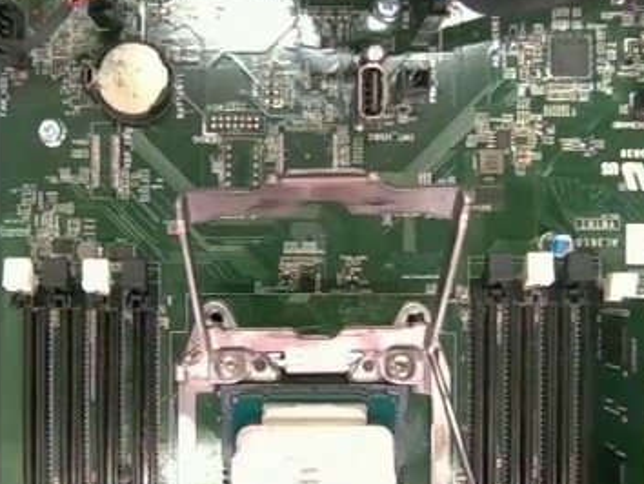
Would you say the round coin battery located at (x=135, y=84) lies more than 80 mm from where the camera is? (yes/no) Yes
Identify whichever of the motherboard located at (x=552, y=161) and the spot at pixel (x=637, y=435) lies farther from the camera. motherboard located at (x=552, y=161)
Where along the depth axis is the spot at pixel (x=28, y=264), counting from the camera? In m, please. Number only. 0.183
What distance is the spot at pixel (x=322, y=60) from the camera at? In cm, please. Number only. 20.6
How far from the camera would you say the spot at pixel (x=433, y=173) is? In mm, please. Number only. 207
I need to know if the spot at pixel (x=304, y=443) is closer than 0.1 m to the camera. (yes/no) No
